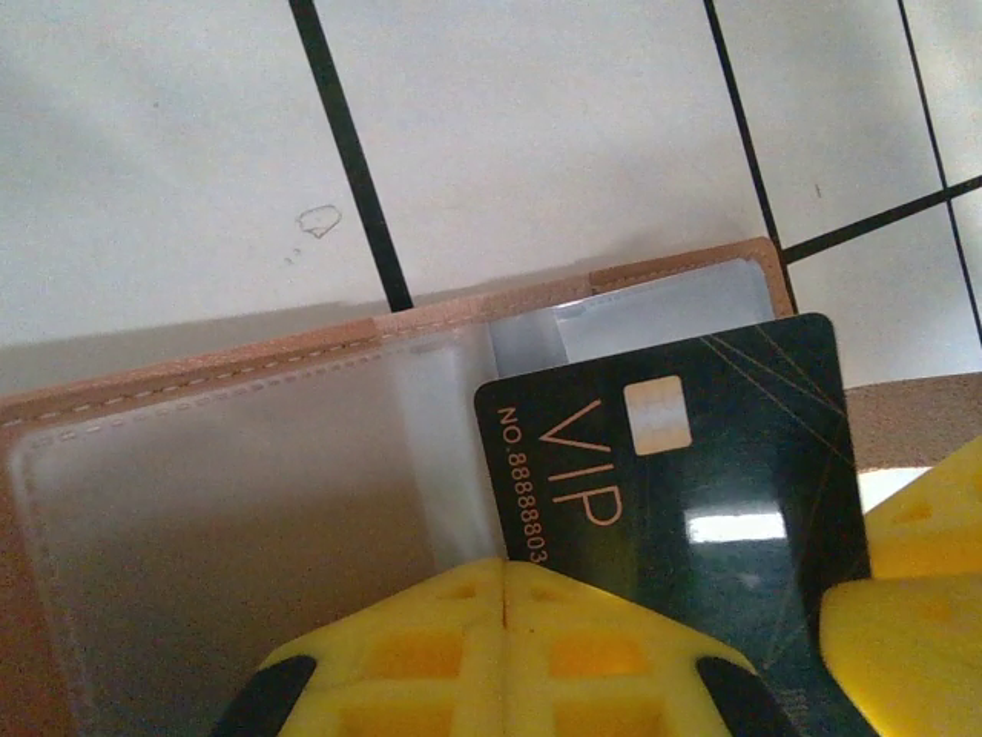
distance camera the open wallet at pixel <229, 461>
about 80 millimetres
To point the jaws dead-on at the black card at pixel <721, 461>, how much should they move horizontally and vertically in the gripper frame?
right 33 millimetres, up 21 millimetres
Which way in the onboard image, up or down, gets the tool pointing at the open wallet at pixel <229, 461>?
up
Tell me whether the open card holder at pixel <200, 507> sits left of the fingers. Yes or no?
yes
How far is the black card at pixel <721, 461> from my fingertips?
about 39 millimetres
